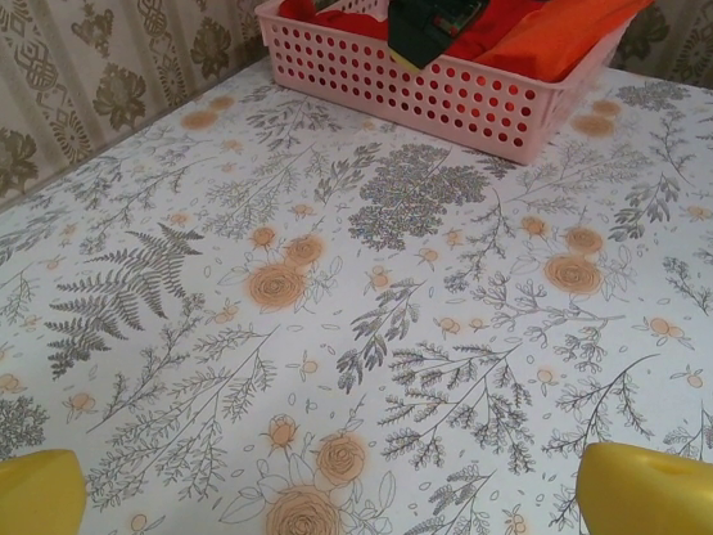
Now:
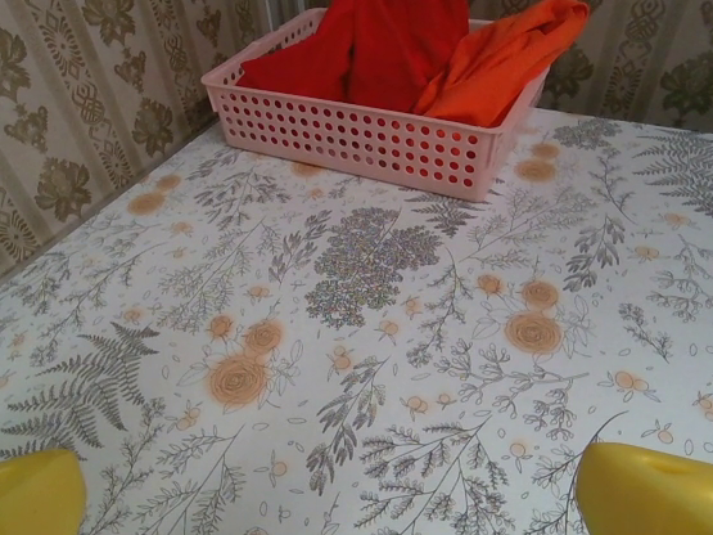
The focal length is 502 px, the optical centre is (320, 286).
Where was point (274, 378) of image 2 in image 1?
[311, 287]
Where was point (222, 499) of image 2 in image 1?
[253, 387]
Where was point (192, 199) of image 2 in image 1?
[243, 121]
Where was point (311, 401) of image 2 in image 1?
[346, 312]
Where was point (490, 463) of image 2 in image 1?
[515, 384]
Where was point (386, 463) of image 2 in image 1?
[413, 373]
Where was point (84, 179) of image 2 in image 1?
[140, 91]
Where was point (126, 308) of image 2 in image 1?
[173, 211]
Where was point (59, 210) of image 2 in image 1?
[114, 118]
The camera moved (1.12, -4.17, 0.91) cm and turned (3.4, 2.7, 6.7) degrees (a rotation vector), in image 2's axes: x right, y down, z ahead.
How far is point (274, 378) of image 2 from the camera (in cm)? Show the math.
Same point in image 1: (311, 287)
Lens distortion: small
With the camera's turn undone = (311, 287) rotated by (-3.4, -2.7, -6.7) degrees = (289, 319)
Parallax in y = 319 - 378 = -59 px
Pixels from centre = 319 - 286 = 33 px
Depth = (focal length · move down - pixels from centre · move ahead) / parallax = (502 · (-4.17) - 33 · 0.91) / (-59) = (-2093.34 - 30.03) / (-59) = -2123.37 / (-59) = 36.0 cm
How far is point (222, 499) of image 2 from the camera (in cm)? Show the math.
Same point in image 1: (253, 387)
Lens distortion: small
With the camera's turn undone = (253, 387) rotated by (-3.4, -2.7, -6.7) degrees = (242, 428)
Parallax in y = 428 - 499 = -71 px
Pixels from centre = 428 - 286 = 142 px
Depth = (focal length · move down - pixels from centre · move ahead) / parallax = (502 · (-4.17) - 142 · 0.91) / (-71) = (-2093.34 - 129.22) / (-71) = -2222.56 / (-71) = 31.3 cm
